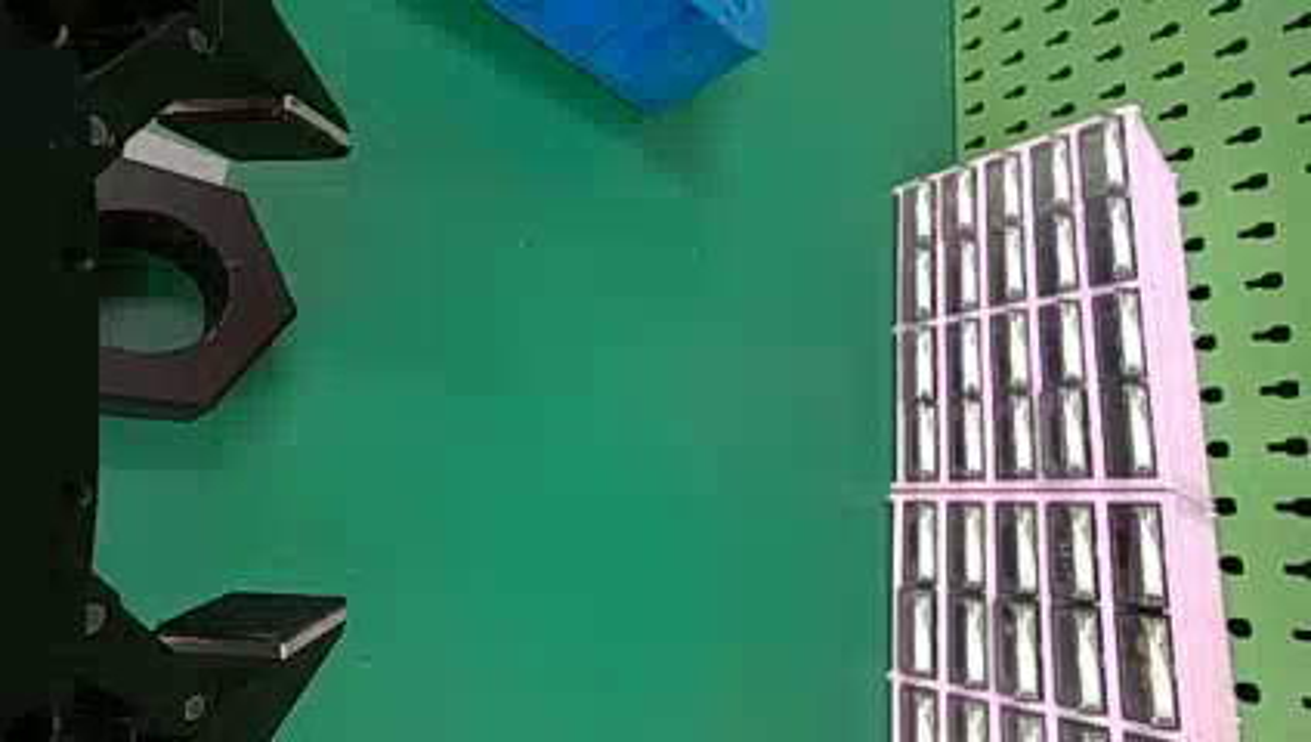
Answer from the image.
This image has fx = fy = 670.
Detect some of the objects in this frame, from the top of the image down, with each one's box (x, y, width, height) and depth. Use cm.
1. green pegboard: [955, 0, 356, 739]; 64.9 cm
2. pink drawer organizer: [890, 108, 350, 634]; 52.2 cm
3. black hexagonal nut: [96, 161, 201, 259]; 24.4 cm

